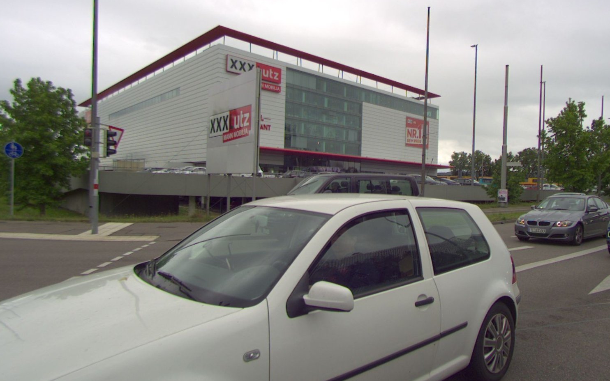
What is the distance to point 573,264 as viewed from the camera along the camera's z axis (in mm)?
7929

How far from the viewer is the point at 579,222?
1112 centimetres

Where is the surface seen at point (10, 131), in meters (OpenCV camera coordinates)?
(-17.19, -3.33, 25.17)

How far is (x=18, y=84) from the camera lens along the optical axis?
25.7 meters

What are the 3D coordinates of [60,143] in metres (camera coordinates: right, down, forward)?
(-14.96, -2.81, 26.21)

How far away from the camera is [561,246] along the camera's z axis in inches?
415

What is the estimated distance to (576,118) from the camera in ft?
130

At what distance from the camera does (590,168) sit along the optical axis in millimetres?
38237

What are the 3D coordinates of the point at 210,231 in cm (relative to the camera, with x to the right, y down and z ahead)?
(-72, 30, 319)

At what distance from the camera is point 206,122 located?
2091 cm

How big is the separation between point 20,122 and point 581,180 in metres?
47.8

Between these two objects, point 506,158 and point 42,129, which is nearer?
point 42,129

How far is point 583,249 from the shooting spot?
10.1m

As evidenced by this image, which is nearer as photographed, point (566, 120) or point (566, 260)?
point (566, 260)

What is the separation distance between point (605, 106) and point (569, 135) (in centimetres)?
735

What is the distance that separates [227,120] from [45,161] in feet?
45.5

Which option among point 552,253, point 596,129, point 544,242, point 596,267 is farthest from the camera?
point 596,129

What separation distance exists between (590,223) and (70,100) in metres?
28.9

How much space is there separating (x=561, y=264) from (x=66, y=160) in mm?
27894

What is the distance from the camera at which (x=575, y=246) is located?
10.6 m

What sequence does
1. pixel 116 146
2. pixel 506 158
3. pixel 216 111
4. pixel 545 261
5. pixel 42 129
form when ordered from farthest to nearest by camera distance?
1. pixel 506 158
2. pixel 42 129
3. pixel 216 111
4. pixel 116 146
5. pixel 545 261

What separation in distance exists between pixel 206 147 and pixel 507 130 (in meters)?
20.4

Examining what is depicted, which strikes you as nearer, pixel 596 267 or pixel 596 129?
pixel 596 267
